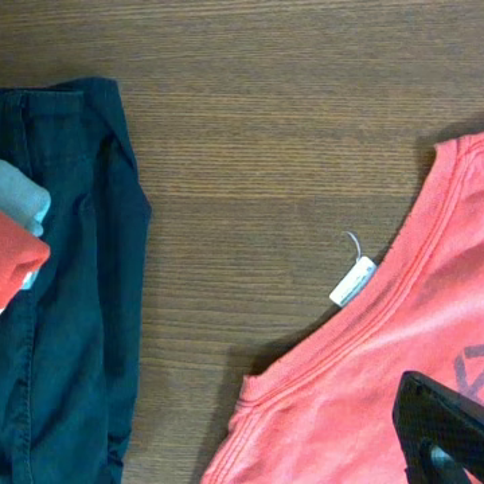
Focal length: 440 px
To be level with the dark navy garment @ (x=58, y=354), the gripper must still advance 4.1 in.
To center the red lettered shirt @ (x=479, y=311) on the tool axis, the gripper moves 6.5 in right and 2.7 in down.
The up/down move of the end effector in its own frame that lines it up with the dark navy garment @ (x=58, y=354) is 3.0 in down.
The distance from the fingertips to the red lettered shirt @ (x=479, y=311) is 8.7 in.
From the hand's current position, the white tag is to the right.
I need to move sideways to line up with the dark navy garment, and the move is 2.6 in left.
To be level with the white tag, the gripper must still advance 5.8 in.
